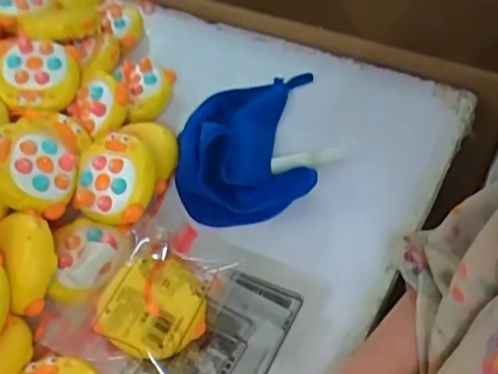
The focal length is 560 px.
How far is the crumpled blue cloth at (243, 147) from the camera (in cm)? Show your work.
Opposite edges: (243, 88), (243, 225)
True span ≈ 14.1 cm
Apparent span = 225 - 88 = 137 px
Distance from the camera = focal length * true span / apparent span = 560 * 14.1 / 137 = 57.6 cm
